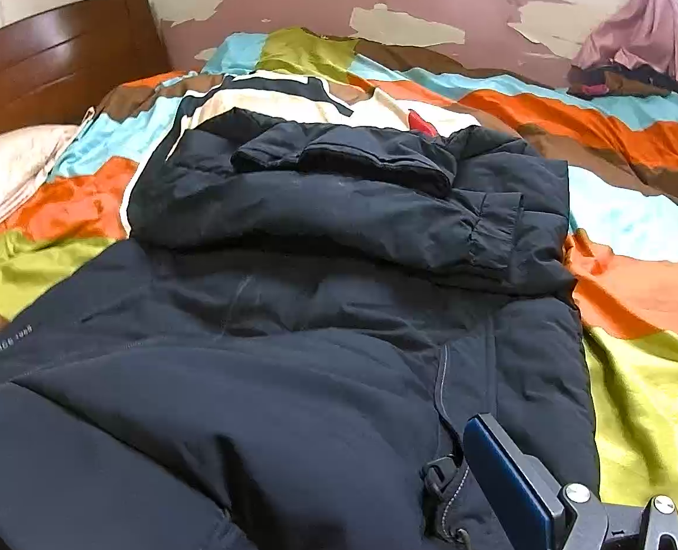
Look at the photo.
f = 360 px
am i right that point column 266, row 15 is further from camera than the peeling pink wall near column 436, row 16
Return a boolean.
True
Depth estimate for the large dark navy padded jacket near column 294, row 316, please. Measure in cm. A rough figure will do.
28 cm.
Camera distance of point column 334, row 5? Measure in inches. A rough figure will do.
39 in.
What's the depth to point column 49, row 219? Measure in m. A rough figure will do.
0.50 m.
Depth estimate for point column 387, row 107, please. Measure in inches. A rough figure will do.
25 in.
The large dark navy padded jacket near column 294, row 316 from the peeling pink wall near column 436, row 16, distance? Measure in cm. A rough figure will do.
113 cm.
